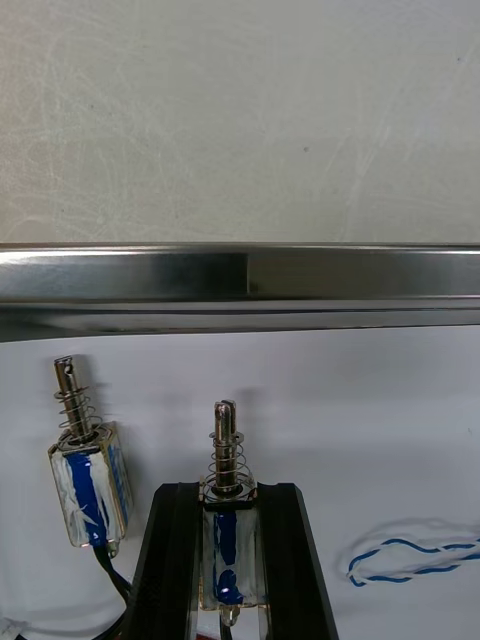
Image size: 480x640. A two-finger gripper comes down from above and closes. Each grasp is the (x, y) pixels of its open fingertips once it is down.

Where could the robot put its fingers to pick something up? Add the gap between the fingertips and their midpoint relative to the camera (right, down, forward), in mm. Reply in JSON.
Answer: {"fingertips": [[32, 491], [161, 464]], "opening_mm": 39, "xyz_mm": [-40, 50, 116]}

